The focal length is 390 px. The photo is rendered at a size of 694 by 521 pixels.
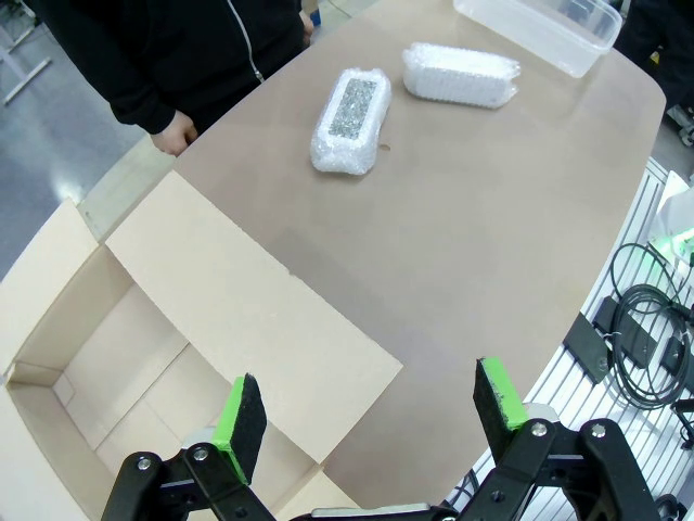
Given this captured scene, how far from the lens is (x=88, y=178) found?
155.3 cm

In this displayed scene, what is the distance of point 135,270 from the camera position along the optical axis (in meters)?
0.390

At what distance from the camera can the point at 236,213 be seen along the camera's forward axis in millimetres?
524

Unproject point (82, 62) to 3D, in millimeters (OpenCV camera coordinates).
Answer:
(-414, -318, 459)

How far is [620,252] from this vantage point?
632mm

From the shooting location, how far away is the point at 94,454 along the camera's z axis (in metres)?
0.420

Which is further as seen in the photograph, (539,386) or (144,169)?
(144,169)

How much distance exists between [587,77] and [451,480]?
0.722 metres

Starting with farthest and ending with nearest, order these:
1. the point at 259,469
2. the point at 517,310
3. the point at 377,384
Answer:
the point at 517,310 → the point at 259,469 → the point at 377,384

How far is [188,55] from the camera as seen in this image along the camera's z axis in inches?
21.69

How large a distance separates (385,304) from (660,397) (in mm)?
581

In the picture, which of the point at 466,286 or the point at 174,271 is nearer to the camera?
the point at 174,271

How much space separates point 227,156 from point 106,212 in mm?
1343

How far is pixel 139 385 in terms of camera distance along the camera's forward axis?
452mm

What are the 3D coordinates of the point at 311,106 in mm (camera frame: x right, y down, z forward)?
(-53, -245, 576)

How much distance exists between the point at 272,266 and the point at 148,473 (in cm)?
30.6

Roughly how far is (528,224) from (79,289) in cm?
60.0

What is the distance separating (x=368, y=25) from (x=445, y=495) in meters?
0.760

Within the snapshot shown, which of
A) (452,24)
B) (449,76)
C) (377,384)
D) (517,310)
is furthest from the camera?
(452,24)

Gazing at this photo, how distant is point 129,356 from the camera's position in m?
0.464

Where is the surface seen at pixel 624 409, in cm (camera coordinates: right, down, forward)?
(49.7, 25.9, 54.1)

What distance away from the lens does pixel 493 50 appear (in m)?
0.609

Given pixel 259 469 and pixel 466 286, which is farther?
pixel 466 286
